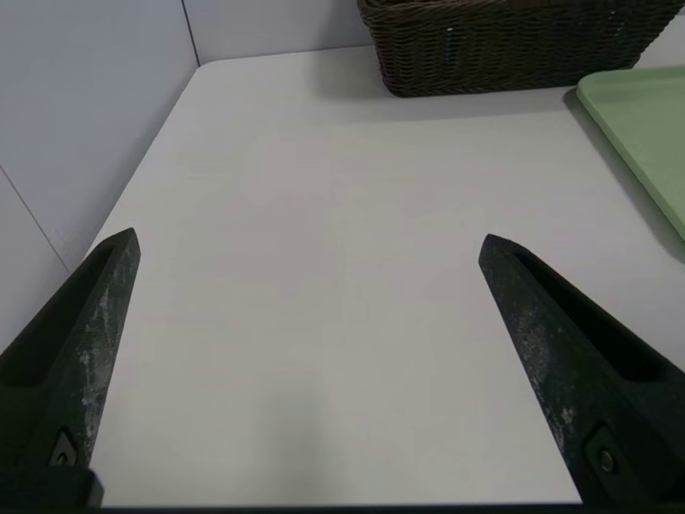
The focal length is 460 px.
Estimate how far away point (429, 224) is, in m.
0.342
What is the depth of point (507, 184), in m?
0.362
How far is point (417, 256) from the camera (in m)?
0.321
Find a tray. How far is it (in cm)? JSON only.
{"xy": [658, 108], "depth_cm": 40.1}
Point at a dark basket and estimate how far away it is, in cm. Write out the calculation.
Location: (456, 45)
Edge pixels: (376, 48), (645, 48)
Apparent size = 645 - 376 = 269 px
Real size: about 24.2 cm
Depth = focal length * real size / apparent size = 460 * 24.2 / 269 = 41.4 cm
